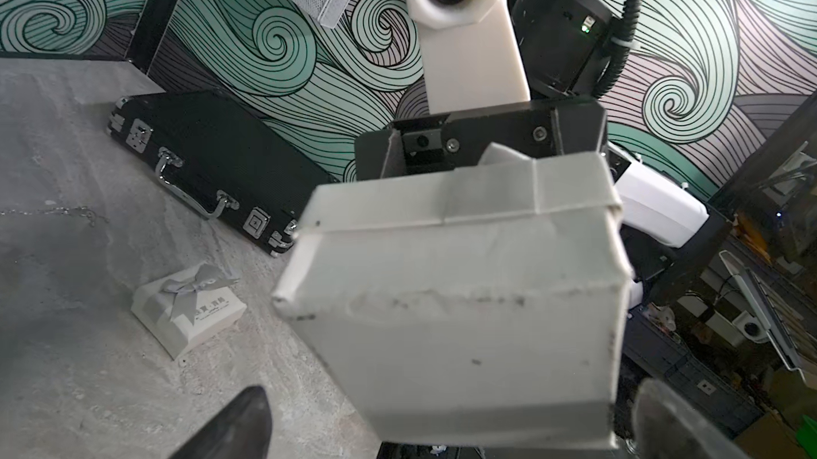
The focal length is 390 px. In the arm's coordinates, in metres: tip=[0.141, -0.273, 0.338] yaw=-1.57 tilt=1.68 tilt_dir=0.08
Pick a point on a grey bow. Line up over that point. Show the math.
Grey bow: pixel (185, 286)
Where the gripper would land: (452, 395)
Error right in the picture ≈ -0.138 m
Error up in the picture ≈ 0.269 m
Picture right, in the arm's axes = (cos(yaw), sin(yaw)) = (cos(-1.57), sin(-1.57)) = (0.001, -1.000)
Picture up, in the arm's axes = (-sin(yaw), cos(yaw)) = (1.000, 0.001)
Move = error right × picture right + error up × picture up = -0.138 × (0.001, -1.000) + 0.269 × (1.000, 0.001) = (0.269, 0.138) m
Target = tip + move = (0.141, -0.273) + (0.269, 0.138) = (0.410, -0.135) m
Distance to move = √(0.269² + 0.138²) = 0.302 m
Lined up to begin with (within 0.02 m)? 0.302 ≥ 0.02, so no
